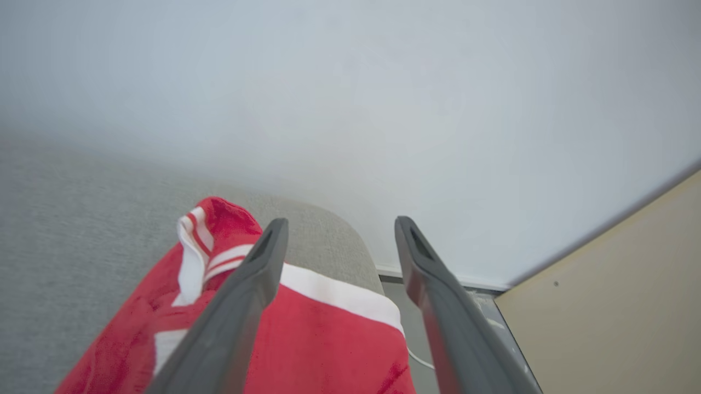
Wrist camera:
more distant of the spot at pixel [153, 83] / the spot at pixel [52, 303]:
the spot at pixel [153, 83]
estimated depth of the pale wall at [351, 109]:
36.7cm
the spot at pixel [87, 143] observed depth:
33.8cm
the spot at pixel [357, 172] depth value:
44.1cm
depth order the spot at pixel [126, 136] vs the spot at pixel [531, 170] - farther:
the spot at pixel [531, 170]
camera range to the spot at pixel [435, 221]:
55.5cm
